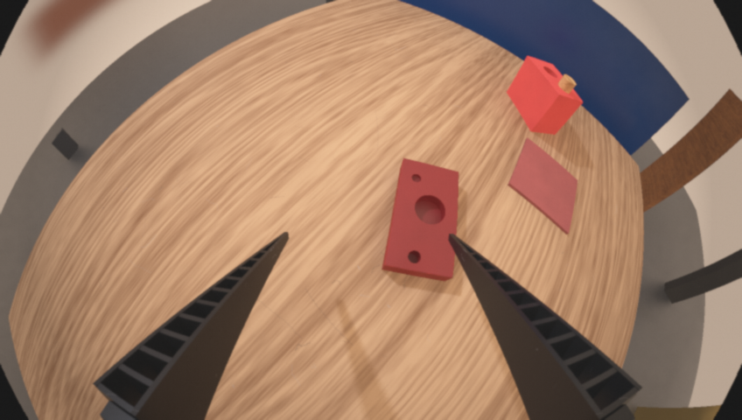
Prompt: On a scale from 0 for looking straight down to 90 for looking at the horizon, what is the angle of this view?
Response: 25°

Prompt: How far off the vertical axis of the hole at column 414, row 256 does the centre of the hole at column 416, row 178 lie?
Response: 6.4 cm

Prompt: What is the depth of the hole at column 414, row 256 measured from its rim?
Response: 0.9 cm

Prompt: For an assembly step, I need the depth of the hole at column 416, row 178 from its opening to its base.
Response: 0.3 cm

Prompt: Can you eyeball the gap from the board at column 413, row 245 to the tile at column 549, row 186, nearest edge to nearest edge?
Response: 6.3 cm

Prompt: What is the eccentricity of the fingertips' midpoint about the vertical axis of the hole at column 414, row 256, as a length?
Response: 3.4 cm

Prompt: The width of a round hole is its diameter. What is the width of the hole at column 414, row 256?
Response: 0.9 cm

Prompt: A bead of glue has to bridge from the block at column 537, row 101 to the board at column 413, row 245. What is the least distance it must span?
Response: 15.9 cm

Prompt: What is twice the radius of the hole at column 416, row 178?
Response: 0.8 cm

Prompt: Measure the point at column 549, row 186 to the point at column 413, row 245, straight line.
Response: 18.1 cm

